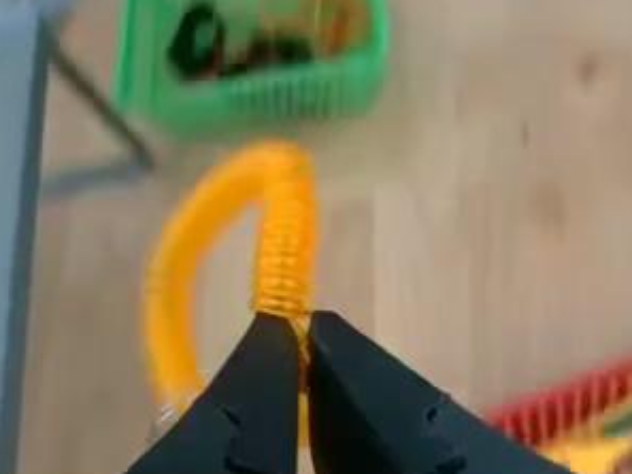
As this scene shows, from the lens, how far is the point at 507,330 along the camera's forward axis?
0.33m

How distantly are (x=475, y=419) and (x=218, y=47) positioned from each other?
38.9cm

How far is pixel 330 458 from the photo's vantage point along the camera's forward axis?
0.280ft

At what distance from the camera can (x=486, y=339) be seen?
0.34 m

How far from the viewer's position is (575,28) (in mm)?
388

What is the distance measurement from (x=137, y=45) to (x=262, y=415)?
0.37m

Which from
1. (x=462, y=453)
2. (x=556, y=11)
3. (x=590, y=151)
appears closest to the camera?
(x=462, y=453)

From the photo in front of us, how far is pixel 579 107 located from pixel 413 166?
0.09 m

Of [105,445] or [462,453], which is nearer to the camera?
[462,453]

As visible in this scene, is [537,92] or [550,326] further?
[537,92]

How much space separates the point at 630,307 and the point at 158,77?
282mm

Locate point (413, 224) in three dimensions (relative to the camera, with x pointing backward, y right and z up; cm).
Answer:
(-36.5, 4.9, 0.7)

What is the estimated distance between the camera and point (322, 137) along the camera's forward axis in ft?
1.31

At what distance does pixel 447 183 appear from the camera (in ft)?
1.21

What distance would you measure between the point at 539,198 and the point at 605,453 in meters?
0.13

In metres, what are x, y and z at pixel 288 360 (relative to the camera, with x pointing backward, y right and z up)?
(-0.087, -0.004, -0.015)

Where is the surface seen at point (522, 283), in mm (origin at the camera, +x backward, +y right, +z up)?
(-341, 97, -22)

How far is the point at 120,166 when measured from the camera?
1.386 ft

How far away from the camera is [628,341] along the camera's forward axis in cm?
32.1

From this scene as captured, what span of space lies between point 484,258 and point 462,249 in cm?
1.1

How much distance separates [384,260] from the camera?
1.183ft

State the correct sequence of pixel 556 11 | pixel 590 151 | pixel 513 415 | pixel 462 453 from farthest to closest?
pixel 556 11 → pixel 590 151 → pixel 513 415 → pixel 462 453

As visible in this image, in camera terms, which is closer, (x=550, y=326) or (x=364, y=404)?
(x=364, y=404)
